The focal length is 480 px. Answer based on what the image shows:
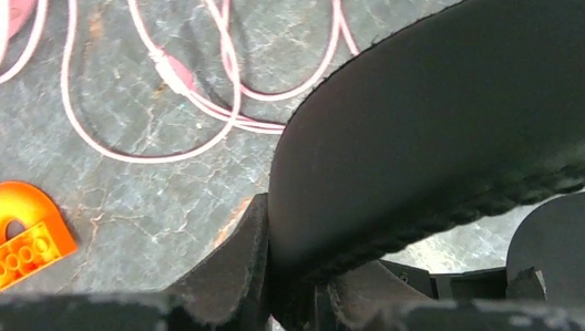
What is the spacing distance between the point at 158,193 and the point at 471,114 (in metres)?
0.324

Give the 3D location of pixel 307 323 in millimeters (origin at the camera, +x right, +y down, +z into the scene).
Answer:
(3, 32, 98)

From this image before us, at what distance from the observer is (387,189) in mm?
69

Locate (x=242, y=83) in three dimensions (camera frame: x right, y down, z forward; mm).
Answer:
(-34, -56, 326)

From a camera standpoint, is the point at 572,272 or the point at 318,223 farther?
the point at 572,272

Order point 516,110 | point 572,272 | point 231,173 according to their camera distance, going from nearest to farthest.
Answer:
1. point 516,110
2. point 572,272
3. point 231,173

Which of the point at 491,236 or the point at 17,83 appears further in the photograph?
the point at 17,83

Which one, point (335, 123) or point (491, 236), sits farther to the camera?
point (491, 236)

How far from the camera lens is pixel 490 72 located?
0.065m

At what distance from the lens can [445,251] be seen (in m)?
0.322

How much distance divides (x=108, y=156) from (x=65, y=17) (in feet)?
0.348

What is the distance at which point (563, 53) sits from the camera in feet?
0.199

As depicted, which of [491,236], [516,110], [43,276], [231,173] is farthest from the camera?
[43,276]

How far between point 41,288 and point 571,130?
44.7 cm

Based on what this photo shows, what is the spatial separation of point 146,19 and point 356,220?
302 millimetres

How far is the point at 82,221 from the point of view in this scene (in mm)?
385

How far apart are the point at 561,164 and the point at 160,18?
31.4cm

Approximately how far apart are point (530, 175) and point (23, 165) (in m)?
0.408

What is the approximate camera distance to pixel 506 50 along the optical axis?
2.54 inches

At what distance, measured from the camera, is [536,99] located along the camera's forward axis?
61mm

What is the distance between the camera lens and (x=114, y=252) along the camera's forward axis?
38.6cm

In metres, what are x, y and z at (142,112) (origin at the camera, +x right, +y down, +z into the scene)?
(-0.109, -0.039, 0.349)

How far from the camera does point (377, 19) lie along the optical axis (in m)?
0.295
